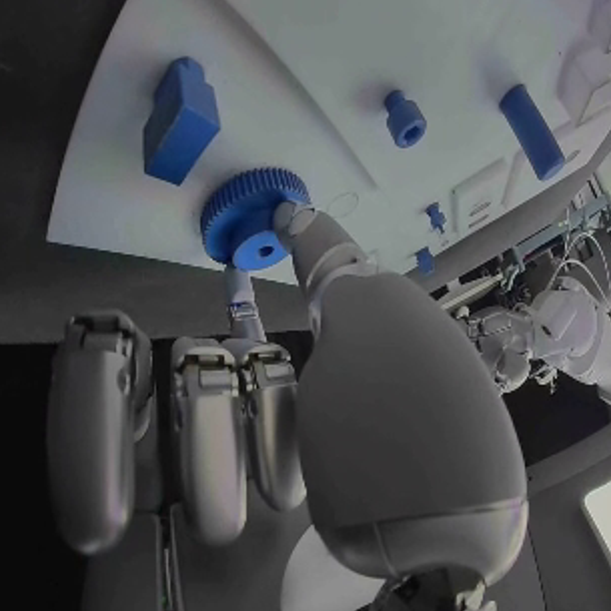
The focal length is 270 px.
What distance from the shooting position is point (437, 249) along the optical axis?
332mm

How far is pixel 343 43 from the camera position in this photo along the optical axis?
0.207 feet

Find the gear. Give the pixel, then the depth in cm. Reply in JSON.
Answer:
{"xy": [249, 219], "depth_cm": 12.3}

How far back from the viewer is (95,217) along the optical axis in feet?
0.315

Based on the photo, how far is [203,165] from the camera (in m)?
0.100

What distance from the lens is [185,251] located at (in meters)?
0.147

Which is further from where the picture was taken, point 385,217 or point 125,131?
point 385,217

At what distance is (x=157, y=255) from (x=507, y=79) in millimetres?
192

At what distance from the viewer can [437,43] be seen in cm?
6.8

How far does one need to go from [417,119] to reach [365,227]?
12.5 cm

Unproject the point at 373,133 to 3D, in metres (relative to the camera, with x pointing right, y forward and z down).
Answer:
(0.028, 0.100, -0.056)

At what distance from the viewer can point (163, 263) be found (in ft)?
0.519

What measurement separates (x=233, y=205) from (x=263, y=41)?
0.059m

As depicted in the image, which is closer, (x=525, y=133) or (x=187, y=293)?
(x=525, y=133)

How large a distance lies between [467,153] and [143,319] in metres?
0.263

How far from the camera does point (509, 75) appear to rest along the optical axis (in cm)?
8.3

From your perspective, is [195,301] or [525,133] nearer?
[525,133]

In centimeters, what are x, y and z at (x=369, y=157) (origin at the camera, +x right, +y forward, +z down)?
(2.9, 11.3, -5.4)
